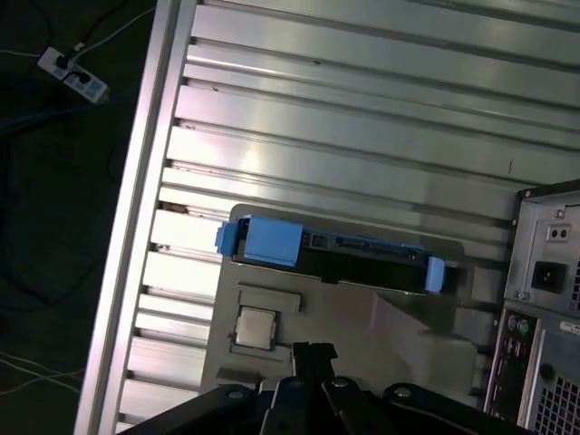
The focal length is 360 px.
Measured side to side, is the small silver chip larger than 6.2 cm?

No.

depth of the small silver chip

About 31.6 cm.

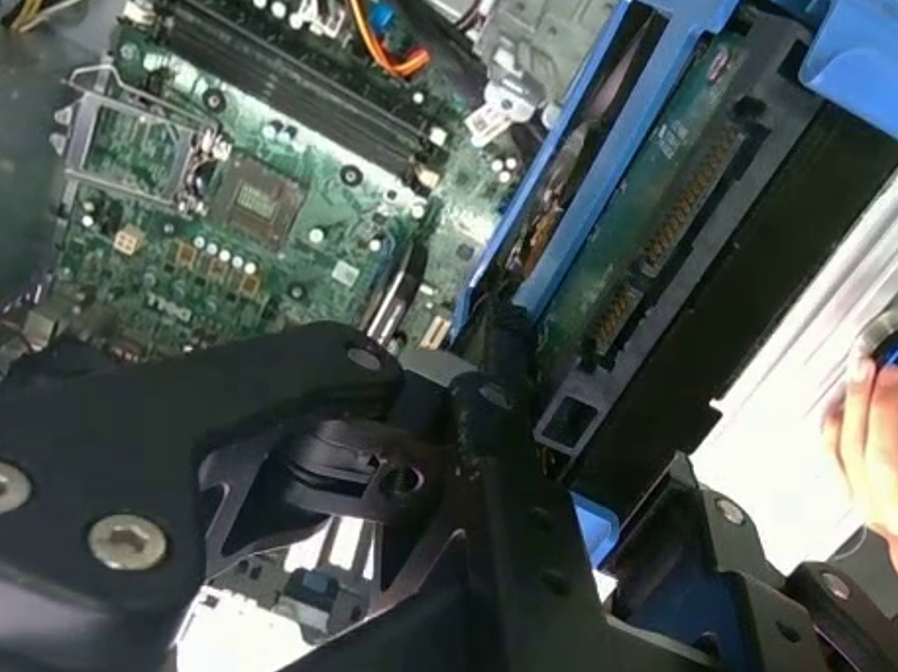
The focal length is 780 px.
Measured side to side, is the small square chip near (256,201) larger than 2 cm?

Yes.

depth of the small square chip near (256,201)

About 41.2 cm.

